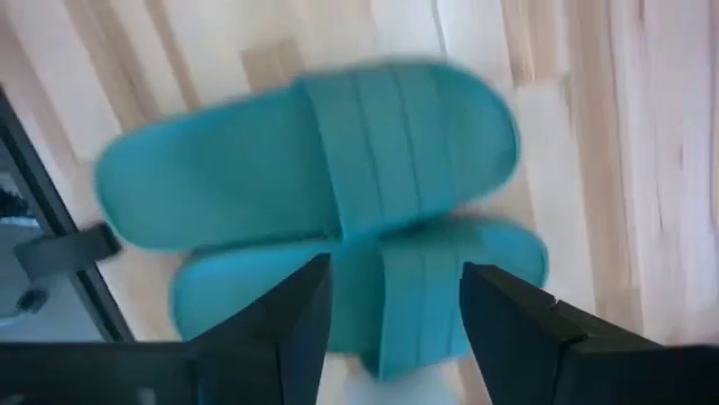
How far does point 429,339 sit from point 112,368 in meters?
0.229

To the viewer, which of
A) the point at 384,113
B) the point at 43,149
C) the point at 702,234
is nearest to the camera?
the point at 384,113

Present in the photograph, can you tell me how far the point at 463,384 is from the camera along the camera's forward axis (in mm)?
323

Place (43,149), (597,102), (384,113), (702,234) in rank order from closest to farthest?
(384,113)
(43,149)
(597,102)
(702,234)

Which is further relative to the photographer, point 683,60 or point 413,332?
point 683,60

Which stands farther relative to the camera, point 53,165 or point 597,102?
point 597,102

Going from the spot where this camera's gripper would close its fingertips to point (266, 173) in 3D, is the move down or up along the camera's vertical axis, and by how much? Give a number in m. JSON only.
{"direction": "up", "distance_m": 0.037}

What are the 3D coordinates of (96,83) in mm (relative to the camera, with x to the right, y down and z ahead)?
(-166, -75, 227)

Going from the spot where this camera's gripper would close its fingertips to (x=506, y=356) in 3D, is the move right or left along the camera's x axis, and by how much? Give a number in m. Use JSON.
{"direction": "right", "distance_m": 0.021}

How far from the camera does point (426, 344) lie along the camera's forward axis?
0.792 feet

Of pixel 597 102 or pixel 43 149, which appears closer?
pixel 43 149

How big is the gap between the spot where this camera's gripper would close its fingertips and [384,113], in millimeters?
114

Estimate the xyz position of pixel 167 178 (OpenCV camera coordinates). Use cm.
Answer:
(-11.7, -1.5, 22.1)

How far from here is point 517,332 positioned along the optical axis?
72 millimetres

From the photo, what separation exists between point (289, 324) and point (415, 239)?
0.561 feet

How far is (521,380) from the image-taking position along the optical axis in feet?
0.232

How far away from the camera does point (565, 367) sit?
0.058 metres

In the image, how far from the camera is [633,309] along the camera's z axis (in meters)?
0.326

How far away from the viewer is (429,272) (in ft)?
0.741

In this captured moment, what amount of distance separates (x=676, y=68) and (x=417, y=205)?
24.0 centimetres

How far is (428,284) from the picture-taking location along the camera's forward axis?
22.6cm

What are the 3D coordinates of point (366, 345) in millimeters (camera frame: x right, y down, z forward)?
(5, 99, 253)

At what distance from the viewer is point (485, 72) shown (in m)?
0.257

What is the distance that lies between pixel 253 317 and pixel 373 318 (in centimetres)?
18.8

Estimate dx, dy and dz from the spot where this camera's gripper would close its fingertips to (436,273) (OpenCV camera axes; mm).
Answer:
(38, 25, 118)

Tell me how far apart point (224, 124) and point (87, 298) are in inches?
6.55

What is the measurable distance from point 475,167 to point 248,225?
156mm
